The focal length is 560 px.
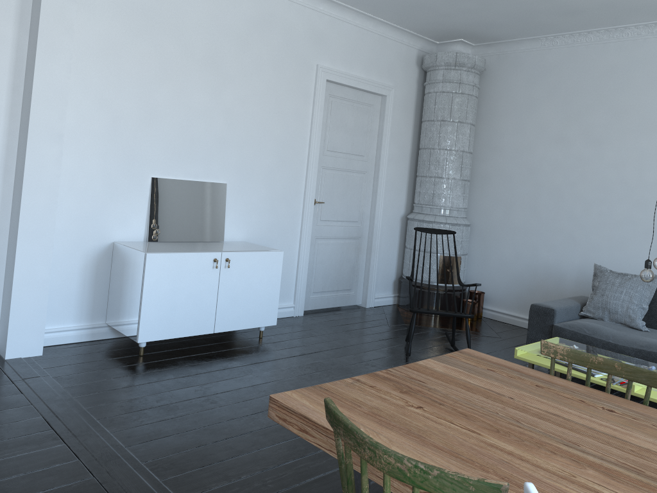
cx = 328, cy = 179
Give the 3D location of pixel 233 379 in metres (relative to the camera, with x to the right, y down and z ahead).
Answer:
(-0.61, 1.30, 3.67)

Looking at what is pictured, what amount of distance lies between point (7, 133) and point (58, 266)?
976mm

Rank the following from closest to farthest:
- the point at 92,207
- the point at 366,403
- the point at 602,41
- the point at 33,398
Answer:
the point at 366,403, the point at 33,398, the point at 92,207, the point at 602,41

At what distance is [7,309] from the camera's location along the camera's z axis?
3.66m

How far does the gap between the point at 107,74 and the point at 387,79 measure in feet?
10.3

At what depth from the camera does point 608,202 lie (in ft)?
18.0

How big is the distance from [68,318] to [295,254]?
6.98 feet

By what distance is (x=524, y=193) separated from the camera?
6.13m

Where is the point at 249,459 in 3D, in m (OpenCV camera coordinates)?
(-0.37, 1.32, 2.65)

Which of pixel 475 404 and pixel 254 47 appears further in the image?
pixel 254 47

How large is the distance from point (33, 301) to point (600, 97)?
5275mm

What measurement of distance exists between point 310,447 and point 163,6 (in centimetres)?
334

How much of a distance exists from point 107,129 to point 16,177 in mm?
708

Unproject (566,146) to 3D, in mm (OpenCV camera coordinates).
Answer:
(2459, -341, 5829)

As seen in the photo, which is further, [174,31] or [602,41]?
[602,41]

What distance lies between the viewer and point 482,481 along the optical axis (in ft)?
3.34

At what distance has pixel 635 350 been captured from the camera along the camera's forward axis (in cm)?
416

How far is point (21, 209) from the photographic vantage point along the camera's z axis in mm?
3624

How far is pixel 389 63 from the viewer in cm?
627

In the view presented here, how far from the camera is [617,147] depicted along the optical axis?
5.47 meters

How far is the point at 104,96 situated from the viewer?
13.6 feet

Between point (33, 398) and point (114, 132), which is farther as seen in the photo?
point (114, 132)

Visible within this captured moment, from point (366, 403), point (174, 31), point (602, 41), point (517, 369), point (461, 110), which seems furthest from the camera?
point (461, 110)
